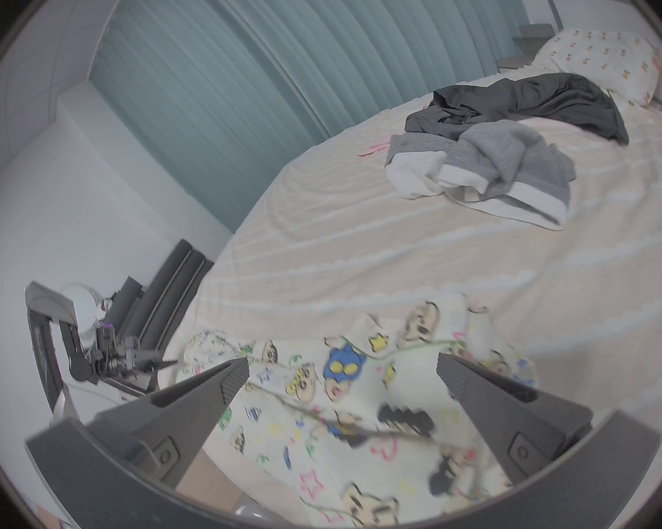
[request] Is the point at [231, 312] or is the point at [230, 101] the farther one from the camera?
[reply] The point at [230, 101]
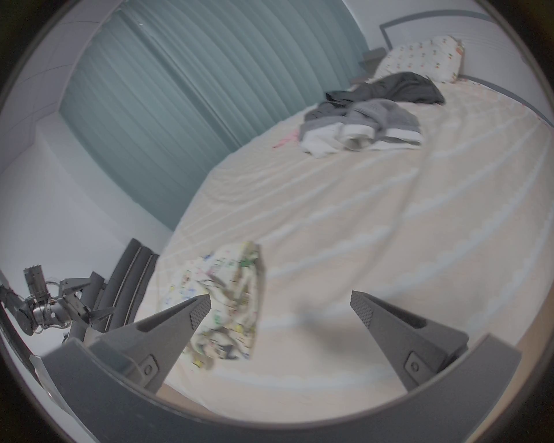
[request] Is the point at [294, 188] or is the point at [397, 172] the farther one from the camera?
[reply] The point at [294, 188]
